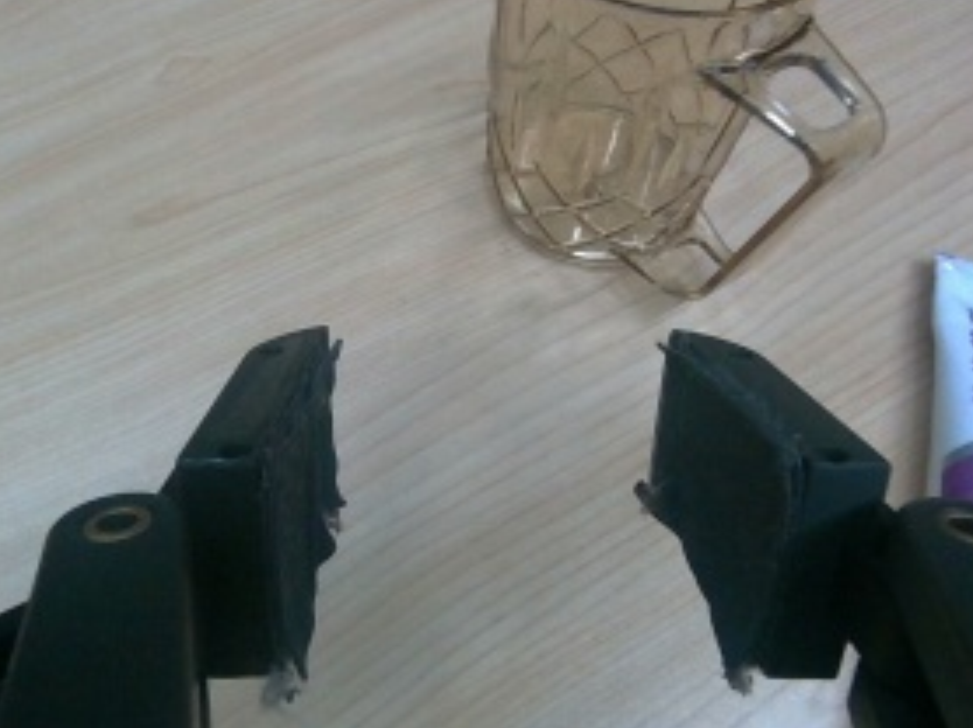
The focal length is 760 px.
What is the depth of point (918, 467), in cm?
21.6
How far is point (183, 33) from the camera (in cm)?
28.8
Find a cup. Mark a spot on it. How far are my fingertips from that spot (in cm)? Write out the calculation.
Where the fingertips would meet: at (491, 418), depth: about 11.4 cm
Cup: at (652, 36), depth: about 15.7 cm
Forward = object depth - fingertip depth = 15.7 - 11.4 = 4.3 cm
Right of the fingertips: about 3.7 cm
Down from the fingertips: about -7.6 cm
Distance = sqrt(forward^2 + right^2 + down^2) = sqrt(4.3^2 + 3.7^2 + (-7.6)^2) = 9.5 cm
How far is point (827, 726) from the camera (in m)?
0.189
